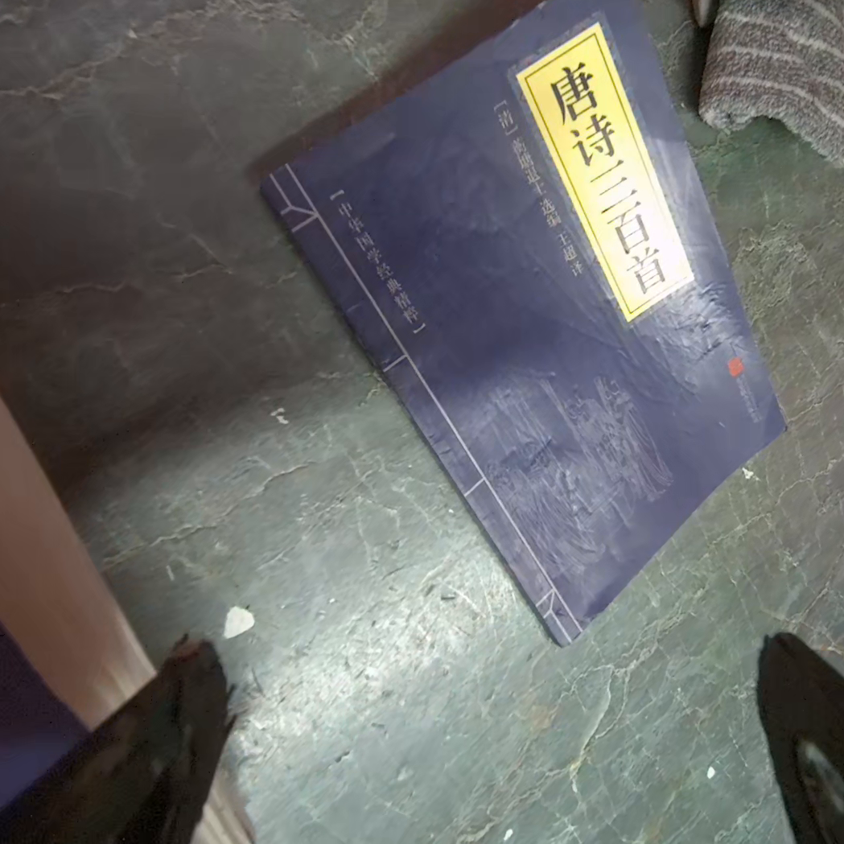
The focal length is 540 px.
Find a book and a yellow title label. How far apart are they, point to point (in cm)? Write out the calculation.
Book: at (501, 222), depth ≈ 19.1 cm
Yellow title label: at (571, 84), depth ≈ 18.7 cm
Difference across the image ≈ 5.0 cm
Depth difference = 19.1 - 18.7 = 0.4 cm
Distance = √(difference across the image² + depth difference²) = √(5.0² + 0.4²) = 5.0 cm
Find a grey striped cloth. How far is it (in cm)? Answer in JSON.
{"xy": [785, 64], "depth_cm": 22.1}
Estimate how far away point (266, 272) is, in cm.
17.0
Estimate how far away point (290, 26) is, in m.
0.17
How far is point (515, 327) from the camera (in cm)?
19.4
